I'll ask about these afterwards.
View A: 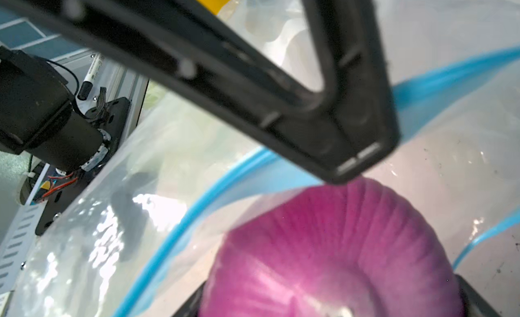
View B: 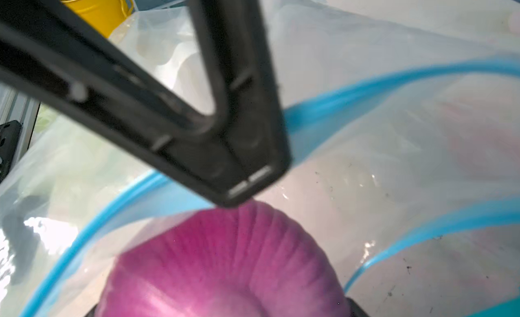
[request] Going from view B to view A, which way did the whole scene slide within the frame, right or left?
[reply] right
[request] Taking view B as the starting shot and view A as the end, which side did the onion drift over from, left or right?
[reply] left
